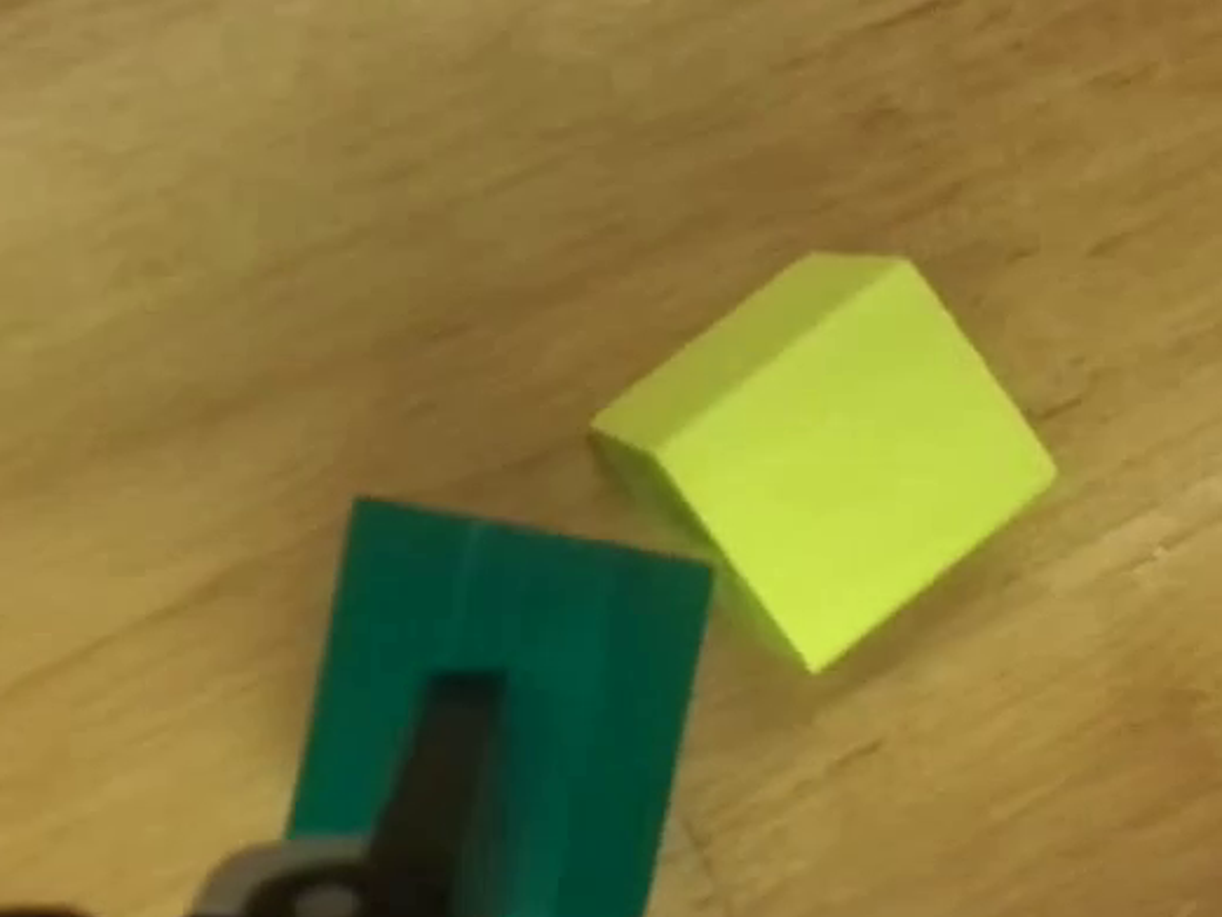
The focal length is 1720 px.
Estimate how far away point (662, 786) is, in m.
0.169
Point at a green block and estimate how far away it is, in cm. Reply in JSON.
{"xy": [599, 711], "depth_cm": 16.2}
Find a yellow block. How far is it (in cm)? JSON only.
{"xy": [857, 463], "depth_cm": 17.5}
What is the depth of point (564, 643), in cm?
16.1
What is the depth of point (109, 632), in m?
0.191
